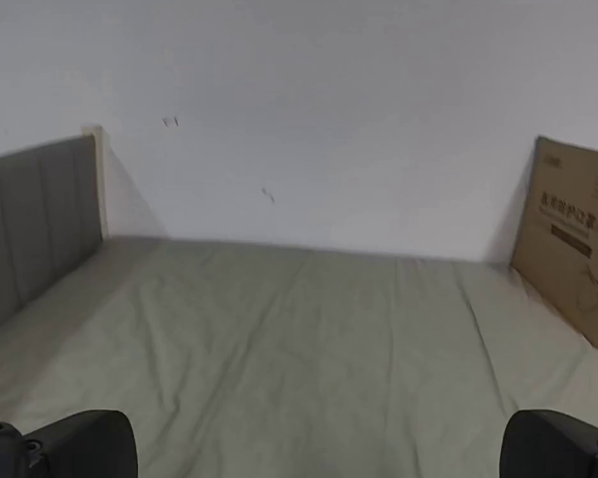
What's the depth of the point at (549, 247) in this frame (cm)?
Estimated at 100.3 cm.

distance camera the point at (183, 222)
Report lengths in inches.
Its depth is about 47.1 in.

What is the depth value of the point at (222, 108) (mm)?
1072 mm.

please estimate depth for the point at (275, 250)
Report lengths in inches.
I'd say 45.9 in.

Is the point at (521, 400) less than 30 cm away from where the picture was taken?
no

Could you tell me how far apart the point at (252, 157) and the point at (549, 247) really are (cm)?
Around 101.3 cm.

